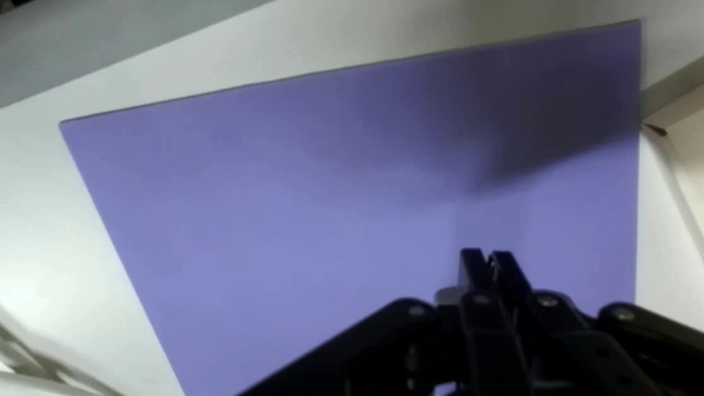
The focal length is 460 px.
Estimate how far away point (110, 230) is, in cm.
23.2
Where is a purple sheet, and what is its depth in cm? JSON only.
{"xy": [295, 193], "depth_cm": 22.4}
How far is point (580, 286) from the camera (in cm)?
24.0
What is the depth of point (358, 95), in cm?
20.6
